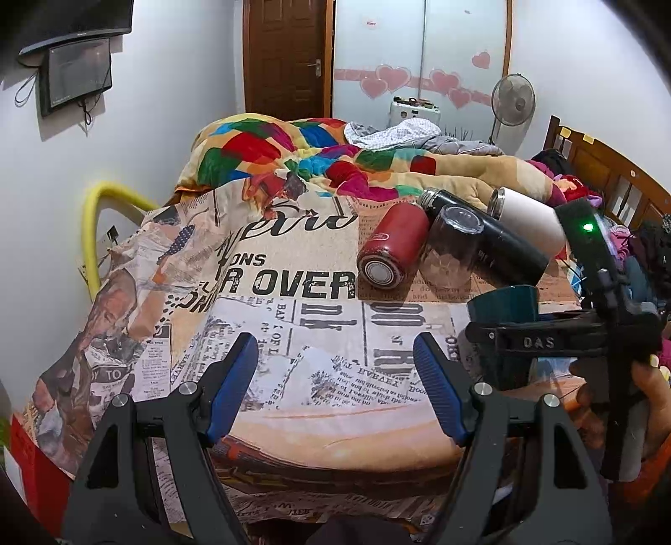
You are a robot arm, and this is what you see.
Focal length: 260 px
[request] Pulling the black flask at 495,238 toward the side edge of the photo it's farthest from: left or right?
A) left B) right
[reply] A
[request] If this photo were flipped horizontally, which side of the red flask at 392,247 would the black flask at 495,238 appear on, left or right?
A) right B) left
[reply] B
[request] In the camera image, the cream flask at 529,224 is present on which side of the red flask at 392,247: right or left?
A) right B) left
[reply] A
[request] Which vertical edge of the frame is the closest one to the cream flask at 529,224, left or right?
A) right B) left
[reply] A
